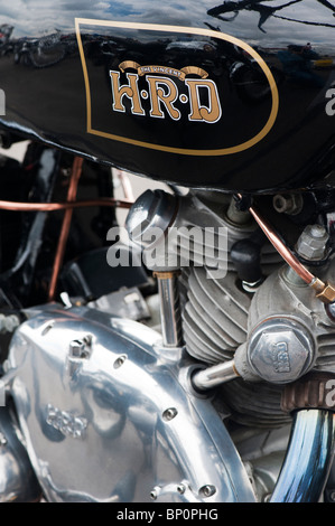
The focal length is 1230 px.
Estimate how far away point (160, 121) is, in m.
0.914
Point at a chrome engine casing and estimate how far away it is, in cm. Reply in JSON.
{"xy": [117, 413], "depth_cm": 106.2}
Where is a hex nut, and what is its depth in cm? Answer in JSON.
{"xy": [280, 350], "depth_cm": 92.9}
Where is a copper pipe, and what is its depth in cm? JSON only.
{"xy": [65, 225], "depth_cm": 121.6}
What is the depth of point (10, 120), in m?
1.035
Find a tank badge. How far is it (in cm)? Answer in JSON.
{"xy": [174, 87], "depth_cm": 89.8}
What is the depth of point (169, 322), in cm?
105.9
